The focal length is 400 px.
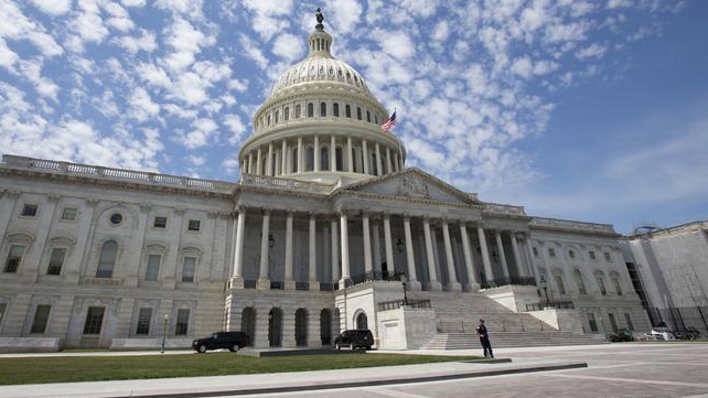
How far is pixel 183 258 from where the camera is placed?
123 ft

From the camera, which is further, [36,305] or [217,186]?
[217,186]

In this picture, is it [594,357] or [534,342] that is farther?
[534,342]

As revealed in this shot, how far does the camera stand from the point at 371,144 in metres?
59.2

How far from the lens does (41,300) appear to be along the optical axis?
32.1 metres

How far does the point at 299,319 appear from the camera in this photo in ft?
127

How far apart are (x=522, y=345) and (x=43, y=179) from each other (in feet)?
135

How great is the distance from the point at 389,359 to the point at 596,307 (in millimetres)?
47895

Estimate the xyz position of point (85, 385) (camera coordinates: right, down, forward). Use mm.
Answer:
(-6587, 4573, 9923)

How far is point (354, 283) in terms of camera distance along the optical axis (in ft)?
129

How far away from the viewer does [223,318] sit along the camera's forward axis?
36055mm

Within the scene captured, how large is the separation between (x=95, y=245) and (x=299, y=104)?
35.8 metres

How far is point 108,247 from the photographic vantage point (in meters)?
35.8

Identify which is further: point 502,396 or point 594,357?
point 594,357

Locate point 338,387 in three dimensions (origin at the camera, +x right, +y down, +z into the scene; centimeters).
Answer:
(-38, 447, 954)

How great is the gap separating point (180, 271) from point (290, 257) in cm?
1000

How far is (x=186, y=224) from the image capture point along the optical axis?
38580mm

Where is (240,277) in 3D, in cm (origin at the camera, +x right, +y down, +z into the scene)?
(-997, 691, 3557)

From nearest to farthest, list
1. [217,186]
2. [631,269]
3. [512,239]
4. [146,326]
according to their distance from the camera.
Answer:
[146,326] → [217,186] → [512,239] → [631,269]

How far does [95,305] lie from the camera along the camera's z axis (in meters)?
33.2

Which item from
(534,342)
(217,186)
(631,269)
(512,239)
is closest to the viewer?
(534,342)

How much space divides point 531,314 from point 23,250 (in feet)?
140

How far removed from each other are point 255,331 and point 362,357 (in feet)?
60.0
